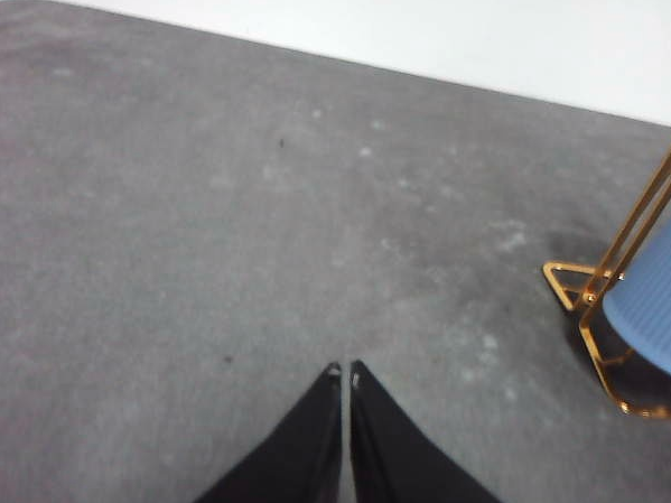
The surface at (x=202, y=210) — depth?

0.354m

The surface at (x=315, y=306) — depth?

0.298m

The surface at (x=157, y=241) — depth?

0.319m

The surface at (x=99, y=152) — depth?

0.387m

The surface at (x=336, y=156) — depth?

0.458m

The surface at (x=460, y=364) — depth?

0.284m

